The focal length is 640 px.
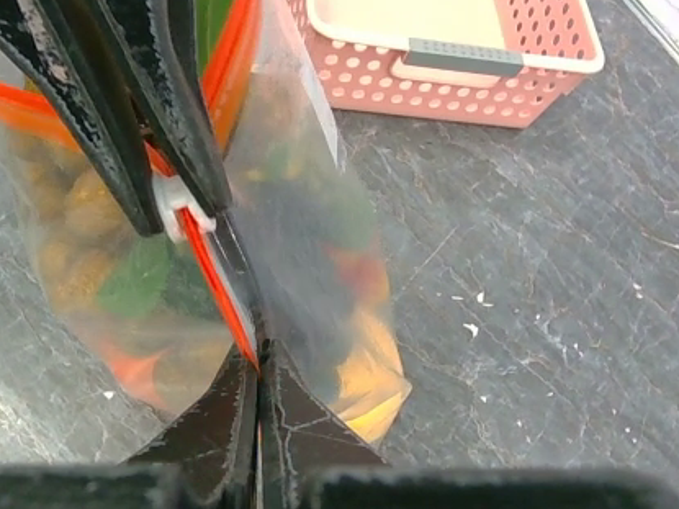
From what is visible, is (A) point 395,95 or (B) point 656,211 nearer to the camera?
(A) point 395,95

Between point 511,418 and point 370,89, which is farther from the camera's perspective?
point 370,89

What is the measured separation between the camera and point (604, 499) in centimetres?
3.5

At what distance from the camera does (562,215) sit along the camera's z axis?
0.497 meters

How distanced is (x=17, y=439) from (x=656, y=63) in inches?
23.96

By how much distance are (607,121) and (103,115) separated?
1.746 feet

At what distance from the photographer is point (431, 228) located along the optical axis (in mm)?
455

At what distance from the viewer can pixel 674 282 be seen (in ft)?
1.641

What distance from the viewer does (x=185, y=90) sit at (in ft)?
0.357

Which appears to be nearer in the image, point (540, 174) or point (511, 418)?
point (511, 418)

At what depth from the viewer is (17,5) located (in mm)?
88

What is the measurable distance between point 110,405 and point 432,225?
247mm

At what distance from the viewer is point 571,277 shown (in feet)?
1.550

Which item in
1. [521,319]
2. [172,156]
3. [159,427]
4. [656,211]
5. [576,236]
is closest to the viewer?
[172,156]

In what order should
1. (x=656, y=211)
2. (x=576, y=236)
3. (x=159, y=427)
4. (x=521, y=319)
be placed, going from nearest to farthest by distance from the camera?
(x=159, y=427), (x=521, y=319), (x=576, y=236), (x=656, y=211)

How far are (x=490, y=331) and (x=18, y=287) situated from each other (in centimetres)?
29.6

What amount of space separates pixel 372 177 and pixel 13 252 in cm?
24.3

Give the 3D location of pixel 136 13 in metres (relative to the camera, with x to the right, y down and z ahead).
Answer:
(-0.030, -0.036, 0.093)

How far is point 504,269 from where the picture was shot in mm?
458

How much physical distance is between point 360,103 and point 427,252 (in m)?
0.120

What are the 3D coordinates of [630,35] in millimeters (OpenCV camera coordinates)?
(266, -202, 624)

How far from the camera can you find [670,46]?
2.075ft

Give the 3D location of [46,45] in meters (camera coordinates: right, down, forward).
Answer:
(-0.044, -0.032, 0.093)
